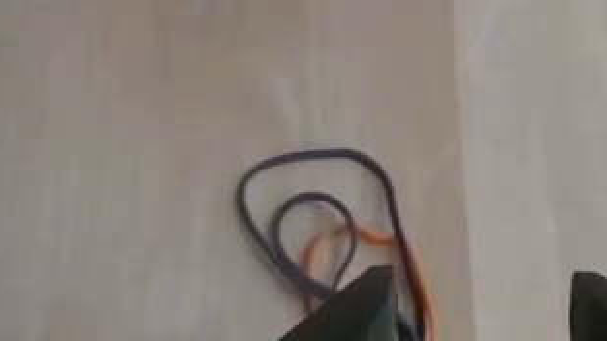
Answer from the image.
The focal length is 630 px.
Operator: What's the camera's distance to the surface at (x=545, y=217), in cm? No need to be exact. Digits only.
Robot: 26
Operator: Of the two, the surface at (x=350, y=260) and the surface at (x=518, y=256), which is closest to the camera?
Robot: surface at (x=350, y=260)
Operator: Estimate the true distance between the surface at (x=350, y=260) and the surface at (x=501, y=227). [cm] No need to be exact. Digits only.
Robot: 7
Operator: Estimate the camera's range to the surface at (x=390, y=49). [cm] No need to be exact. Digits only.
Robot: 26
